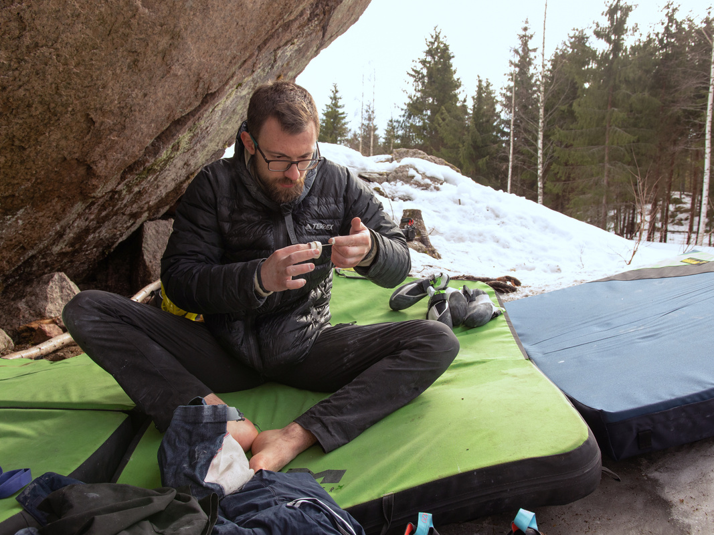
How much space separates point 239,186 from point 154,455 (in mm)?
1125

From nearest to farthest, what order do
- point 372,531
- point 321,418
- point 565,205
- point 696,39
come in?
point 372,531 → point 321,418 → point 696,39 → point 565,205

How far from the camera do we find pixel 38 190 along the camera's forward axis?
8.44 feet

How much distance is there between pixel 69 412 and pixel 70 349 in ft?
5.18

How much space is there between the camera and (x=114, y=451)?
165 centimetres

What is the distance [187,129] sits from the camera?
3.26m

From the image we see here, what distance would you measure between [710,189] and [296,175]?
18291 mm

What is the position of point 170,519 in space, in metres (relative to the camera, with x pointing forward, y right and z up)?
(1.11, -0.46, -0.62)

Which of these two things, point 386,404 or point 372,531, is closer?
point 372,531

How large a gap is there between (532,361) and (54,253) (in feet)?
10.7

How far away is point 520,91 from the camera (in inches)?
756

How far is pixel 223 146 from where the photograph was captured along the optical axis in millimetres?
4400

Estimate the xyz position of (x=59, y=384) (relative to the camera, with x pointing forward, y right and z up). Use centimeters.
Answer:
(209, -137, -54)

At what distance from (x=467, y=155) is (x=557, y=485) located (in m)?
19.4

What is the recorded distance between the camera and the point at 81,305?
1.72m

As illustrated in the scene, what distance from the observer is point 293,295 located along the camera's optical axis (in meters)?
1.99

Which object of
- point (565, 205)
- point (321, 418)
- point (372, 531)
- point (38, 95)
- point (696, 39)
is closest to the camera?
point (372, 531)

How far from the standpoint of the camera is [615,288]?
3.40 metres

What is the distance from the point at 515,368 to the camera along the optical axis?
85.1 inches

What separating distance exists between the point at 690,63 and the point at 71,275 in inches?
710

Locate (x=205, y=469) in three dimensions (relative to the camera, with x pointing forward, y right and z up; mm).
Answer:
(1321, -442, -587)

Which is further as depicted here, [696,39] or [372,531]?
[696,39]

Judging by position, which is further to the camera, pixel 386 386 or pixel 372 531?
pixel 386 386
